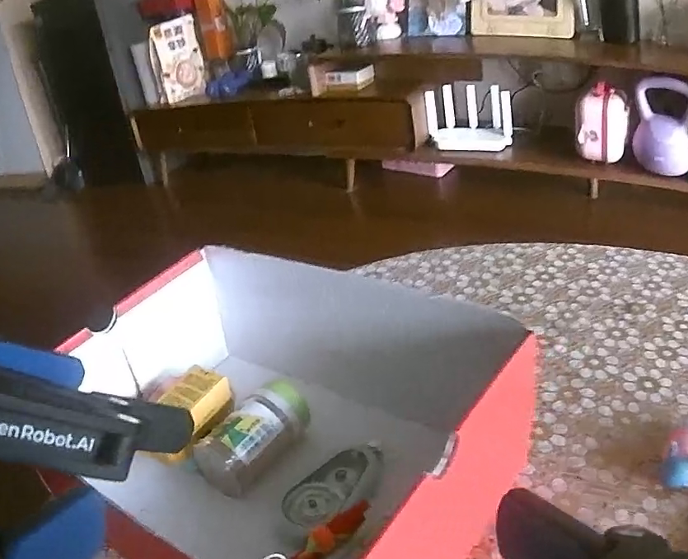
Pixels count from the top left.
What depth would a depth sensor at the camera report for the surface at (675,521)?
0.32 m

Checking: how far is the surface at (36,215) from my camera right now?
2.49 m

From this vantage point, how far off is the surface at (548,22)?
1.70 m

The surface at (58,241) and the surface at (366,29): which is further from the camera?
the surface at (58,241)

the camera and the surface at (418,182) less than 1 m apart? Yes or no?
no

